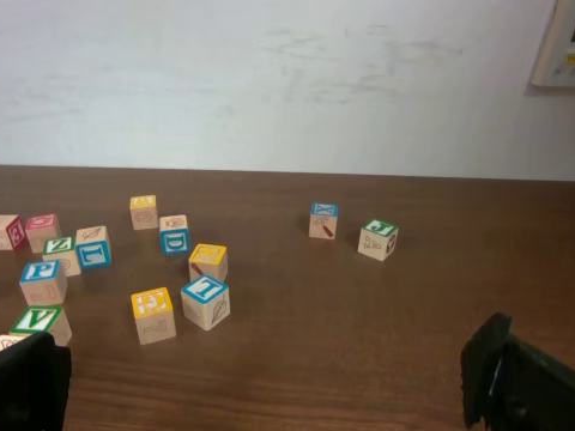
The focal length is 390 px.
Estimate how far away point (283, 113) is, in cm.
58.8
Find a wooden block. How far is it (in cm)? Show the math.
Pixel: (205, 293)
Endpoints: (186, 316), (227, 285)
Size in pixels = √((227 - 186)² + (316 - 285)²) = 51 px
Physical size ≈ 4.6 cm
Distance = focal length × physical size / size in pixels = 390 × 4.6 / 51 = 35.2 cm
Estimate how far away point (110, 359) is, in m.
0.310
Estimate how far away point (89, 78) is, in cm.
58.9
